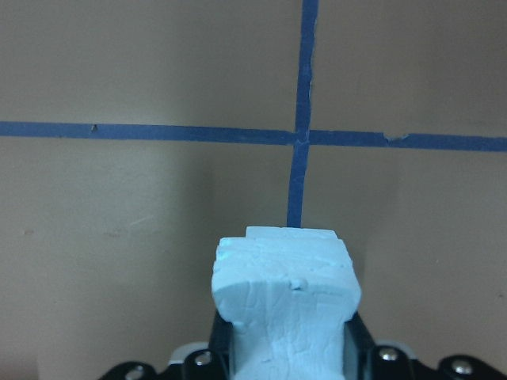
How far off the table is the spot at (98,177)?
0.0 centimeters

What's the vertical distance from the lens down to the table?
24.7 centimeters

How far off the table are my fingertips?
10.1 centimeters

